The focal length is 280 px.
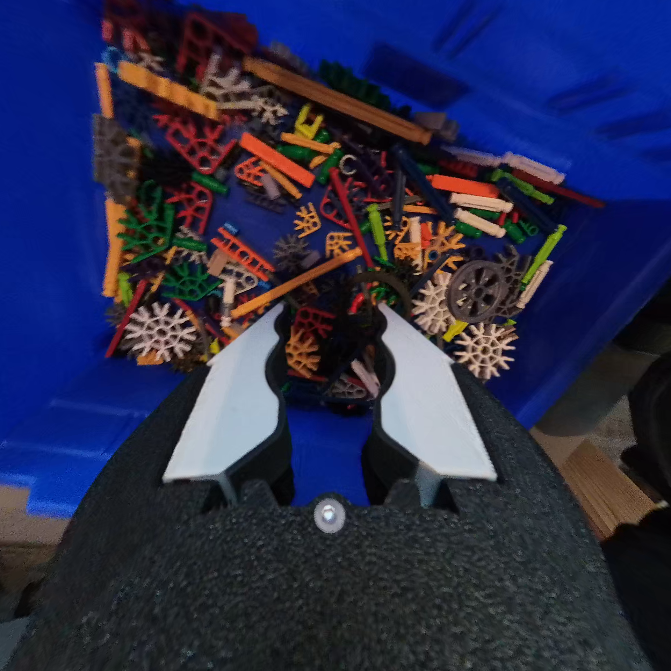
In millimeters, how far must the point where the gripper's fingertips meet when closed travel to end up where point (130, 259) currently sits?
121

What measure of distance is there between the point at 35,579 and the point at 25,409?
1669mm

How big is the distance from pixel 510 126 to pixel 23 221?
0.673 ft

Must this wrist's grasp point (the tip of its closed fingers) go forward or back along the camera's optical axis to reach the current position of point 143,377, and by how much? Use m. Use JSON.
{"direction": "forward", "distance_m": 0.030}

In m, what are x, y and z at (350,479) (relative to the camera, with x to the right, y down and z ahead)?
(0.009, 0.088, 0.172)

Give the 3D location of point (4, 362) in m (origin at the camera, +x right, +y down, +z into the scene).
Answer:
(-0.144, 0.012, 0.122)

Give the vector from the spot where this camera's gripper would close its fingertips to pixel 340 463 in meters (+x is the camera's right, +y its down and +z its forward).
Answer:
(0.003, 0.097, 0.028)

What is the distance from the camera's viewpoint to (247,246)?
165mm

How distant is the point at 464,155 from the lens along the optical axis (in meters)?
0.14

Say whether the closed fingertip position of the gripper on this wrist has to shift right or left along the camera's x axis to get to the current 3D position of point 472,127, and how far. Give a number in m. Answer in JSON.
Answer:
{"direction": "right", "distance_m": 0.064}

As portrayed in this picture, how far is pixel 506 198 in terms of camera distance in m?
0.16

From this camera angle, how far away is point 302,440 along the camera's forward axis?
18.4 centimetres

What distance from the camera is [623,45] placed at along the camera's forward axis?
0.07 meters

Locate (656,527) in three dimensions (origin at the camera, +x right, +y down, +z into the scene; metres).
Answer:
(0.229, 0.137, 0.201)

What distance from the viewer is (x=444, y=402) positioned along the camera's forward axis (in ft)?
0.26

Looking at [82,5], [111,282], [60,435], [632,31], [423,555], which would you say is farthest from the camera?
[111,282]

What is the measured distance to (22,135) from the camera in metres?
0.10

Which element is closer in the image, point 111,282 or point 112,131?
point 112,131

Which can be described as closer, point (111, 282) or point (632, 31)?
point (632, 31)

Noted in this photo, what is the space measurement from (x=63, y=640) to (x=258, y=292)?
0.512ft

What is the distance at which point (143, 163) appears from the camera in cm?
13.8

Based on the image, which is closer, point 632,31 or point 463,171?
point 632,31

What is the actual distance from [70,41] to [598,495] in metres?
0.68

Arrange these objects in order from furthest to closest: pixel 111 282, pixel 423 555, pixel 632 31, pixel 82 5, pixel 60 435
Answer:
pixel 111 282 → pixel 60 435 → pixel 82 5 → pixel 632 31 → pixel 423 555

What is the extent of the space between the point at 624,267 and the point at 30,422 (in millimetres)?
312

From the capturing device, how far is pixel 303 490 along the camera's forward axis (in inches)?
6.22

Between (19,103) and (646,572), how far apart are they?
0.43m
